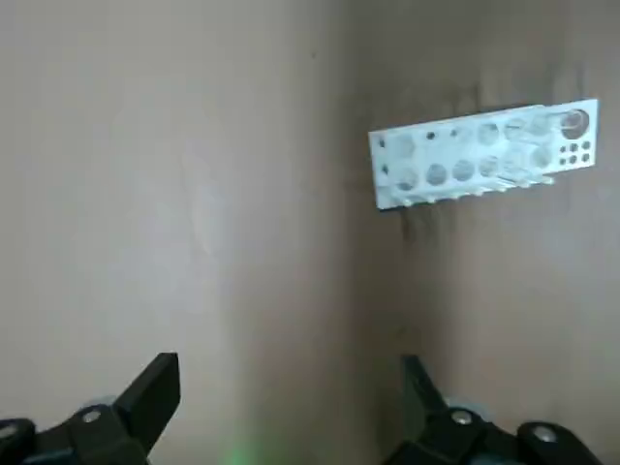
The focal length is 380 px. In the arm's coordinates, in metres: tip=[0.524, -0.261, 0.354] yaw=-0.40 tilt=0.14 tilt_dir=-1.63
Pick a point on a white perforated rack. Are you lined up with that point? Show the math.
White perforated rack: pixel (500, 150)
Spot straight below the gripper: (297, 207)
Gap right in the image: about 0.215 m
Gap up in the image: about 0.075 m
Image right, in the arm's axes = (cos(yaw), sin(yaw)) = (cos(-0.40), sin(-0.40)) = (0.921, -0.389)
Image up, in the arm's axes = (-sin(yaw), cos(yaw)) = (0.389, 0.921)
Move = gap right * image right + gap up * image up = 0.215 * (0.921, -0.389) + 0.075 * (0.389, 0.921) = (0.227, -0.015) m
Target = tip + move = (0.524, -0.261) + (0.227, -0.015) = (0.751, -0.276) m
Distance to move = sqrt(0.227^2 + (-0.015)^2) = 0.227 m
Lined up (within 0.02 m)? 0.227 >= 0.02, so no
